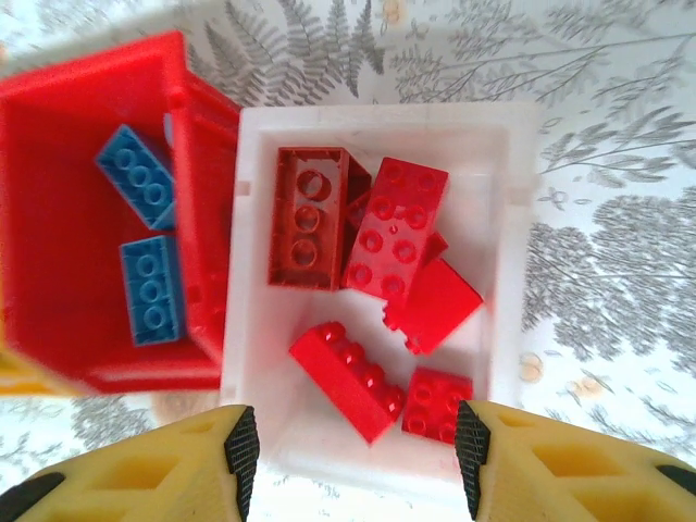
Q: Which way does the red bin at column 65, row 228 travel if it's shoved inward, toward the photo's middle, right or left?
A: right
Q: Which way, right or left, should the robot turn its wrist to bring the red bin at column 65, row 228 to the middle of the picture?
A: left
